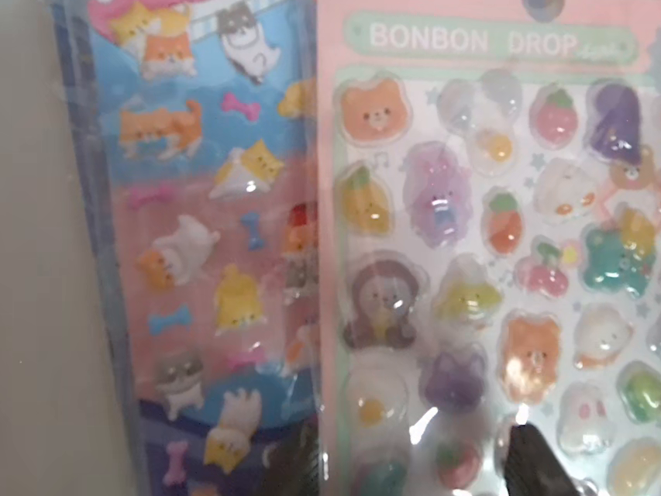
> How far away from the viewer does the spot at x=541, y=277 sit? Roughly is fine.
Somewhere near 11 centimeters.
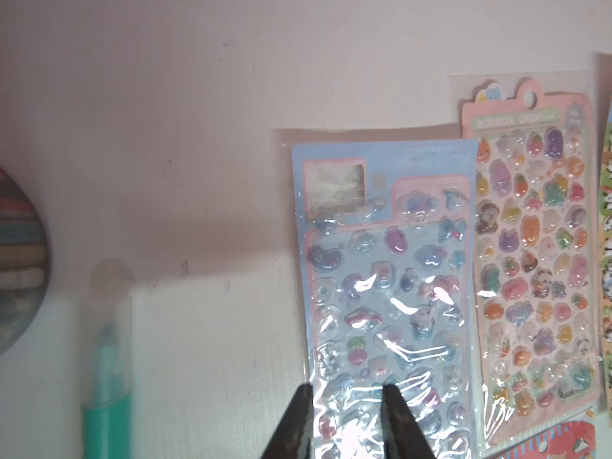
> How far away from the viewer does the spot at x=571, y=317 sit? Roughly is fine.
Somewhere near 17 centimeters.
